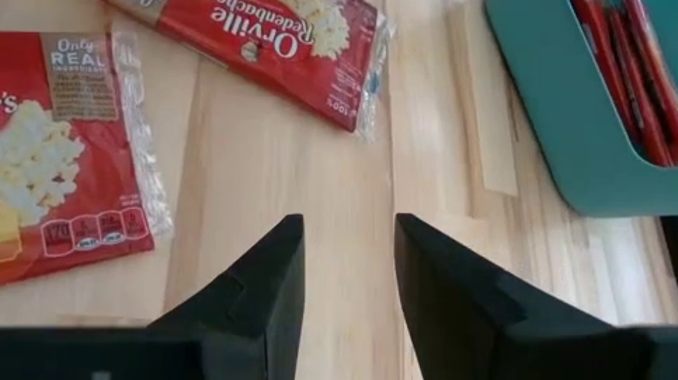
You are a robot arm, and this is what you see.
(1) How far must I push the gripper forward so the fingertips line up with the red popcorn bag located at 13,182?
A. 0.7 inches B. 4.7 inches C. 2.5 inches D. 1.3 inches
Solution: C
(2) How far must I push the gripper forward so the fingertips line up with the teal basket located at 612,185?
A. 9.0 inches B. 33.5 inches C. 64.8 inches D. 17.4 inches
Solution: A
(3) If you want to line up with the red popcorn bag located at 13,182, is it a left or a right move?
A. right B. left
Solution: B
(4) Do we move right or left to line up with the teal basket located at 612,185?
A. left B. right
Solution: B
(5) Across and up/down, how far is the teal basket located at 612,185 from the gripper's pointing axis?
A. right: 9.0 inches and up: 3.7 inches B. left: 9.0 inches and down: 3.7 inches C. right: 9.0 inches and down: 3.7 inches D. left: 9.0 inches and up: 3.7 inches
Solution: C
